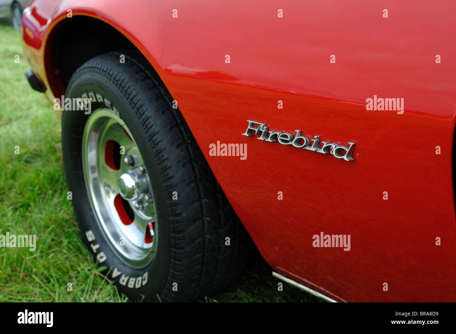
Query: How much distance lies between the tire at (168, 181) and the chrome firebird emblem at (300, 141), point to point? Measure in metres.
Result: 0.33 metres.
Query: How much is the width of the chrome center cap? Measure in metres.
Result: 0.07 metres.
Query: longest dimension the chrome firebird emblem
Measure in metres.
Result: 0.19 metres.
